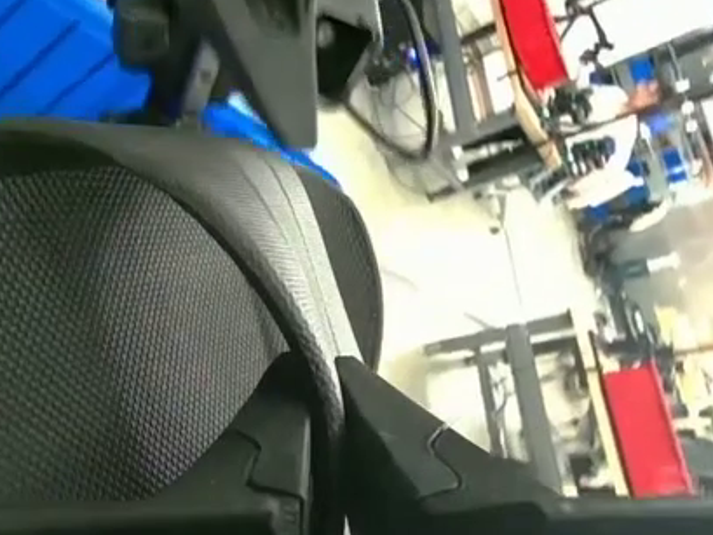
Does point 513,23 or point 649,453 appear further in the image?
point 513,23

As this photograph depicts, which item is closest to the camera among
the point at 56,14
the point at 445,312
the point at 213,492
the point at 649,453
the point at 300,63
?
the point at 213,492

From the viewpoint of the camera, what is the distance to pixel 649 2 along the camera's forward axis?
4.08m

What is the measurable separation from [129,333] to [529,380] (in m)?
3.20

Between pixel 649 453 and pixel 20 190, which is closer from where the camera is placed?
pixel 20 190

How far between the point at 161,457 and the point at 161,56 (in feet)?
0.50

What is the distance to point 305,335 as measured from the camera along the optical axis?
0.09 metres

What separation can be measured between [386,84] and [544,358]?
1.99 meters

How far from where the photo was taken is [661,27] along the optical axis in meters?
4.05

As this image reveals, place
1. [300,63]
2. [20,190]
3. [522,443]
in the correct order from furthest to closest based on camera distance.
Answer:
[522,443] → [300,63] → [20,190]

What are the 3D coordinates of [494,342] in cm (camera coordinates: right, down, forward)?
(77.1, 43.0, 337.1)

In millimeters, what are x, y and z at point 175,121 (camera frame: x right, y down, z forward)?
(-75, -60, 228)

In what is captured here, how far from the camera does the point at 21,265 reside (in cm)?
11.2

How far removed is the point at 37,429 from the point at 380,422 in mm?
81

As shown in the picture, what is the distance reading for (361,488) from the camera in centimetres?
8.0

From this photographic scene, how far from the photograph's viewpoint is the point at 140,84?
398mm

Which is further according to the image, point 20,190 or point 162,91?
point 162,91

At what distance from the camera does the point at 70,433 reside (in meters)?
0.12

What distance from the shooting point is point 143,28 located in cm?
20.2

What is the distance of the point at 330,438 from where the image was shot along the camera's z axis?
0.09 metres

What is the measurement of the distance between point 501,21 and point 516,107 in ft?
1.66

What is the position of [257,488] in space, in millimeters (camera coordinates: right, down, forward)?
(-11, 24, 59)

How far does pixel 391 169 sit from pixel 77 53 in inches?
133.22
